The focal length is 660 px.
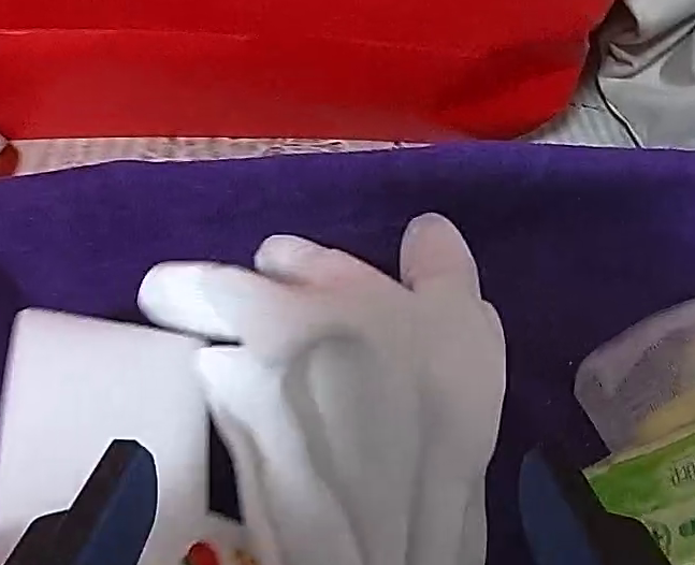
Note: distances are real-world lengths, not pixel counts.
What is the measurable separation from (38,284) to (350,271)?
91 mm

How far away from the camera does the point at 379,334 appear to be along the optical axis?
0.151m

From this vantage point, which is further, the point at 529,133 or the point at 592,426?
the point at 529,133

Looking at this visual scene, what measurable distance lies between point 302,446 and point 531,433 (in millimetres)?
88

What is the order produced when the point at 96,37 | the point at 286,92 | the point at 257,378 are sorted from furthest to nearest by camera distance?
the point at 286,92 → the point at 96,37 → the point at 257,378

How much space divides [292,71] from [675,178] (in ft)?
0.491

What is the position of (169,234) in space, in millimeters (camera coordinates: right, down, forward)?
(-51, -14, 186)

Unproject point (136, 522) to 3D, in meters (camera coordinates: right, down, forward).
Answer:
(-0.035, 0.040, 0.101)

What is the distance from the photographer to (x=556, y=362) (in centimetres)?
21.2

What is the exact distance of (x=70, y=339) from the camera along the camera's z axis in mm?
145

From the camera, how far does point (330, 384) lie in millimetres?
146

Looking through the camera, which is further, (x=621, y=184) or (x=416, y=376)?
(x=621, y=184)

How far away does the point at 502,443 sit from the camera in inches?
7.62

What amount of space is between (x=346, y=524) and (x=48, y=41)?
0.564 feet

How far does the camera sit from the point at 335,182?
0.196 m

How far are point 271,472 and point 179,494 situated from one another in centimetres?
2.1

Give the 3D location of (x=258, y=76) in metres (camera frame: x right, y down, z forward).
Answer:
(-0.030, -0.068, 0.211)

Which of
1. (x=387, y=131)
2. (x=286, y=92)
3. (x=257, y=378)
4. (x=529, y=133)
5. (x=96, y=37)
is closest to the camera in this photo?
(x=257, y=378)

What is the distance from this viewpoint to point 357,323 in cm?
14.9

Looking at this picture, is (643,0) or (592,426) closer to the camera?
(592,426)

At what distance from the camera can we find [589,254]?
234 mm

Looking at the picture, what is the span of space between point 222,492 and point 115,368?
39mm

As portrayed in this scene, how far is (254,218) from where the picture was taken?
7.58 inches
